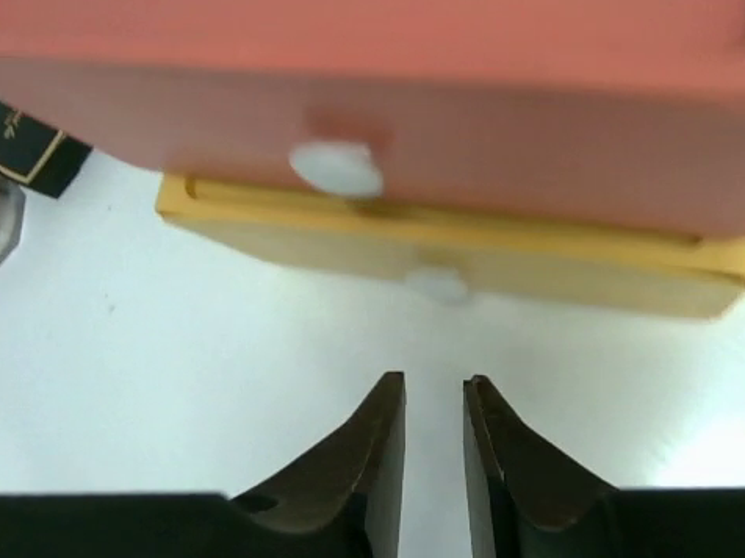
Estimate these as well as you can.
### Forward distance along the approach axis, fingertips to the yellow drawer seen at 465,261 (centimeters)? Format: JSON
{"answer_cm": 5}

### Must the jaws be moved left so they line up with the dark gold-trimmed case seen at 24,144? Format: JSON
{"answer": true}

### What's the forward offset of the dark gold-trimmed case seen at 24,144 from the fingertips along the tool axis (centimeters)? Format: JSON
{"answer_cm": 18}

